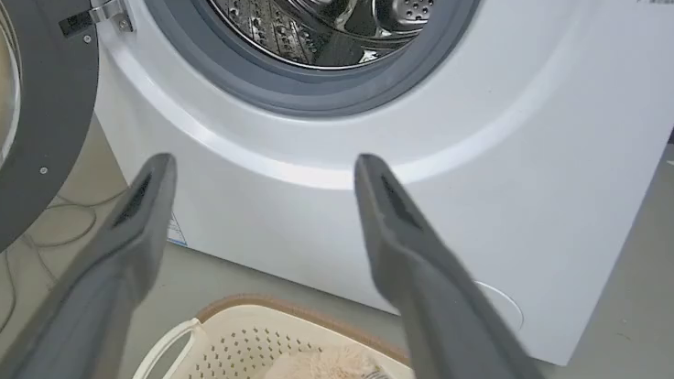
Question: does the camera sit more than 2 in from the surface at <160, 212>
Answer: yes

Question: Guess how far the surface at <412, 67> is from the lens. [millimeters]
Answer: Close to 399 mm.

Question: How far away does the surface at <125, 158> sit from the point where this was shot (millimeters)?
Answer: Its depth is about 623 mm.

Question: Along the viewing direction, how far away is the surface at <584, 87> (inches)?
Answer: Its depth is about 13.7 in.

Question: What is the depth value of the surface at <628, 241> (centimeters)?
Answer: 74.4 cm, roughly.

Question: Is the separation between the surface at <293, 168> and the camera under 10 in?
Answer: no

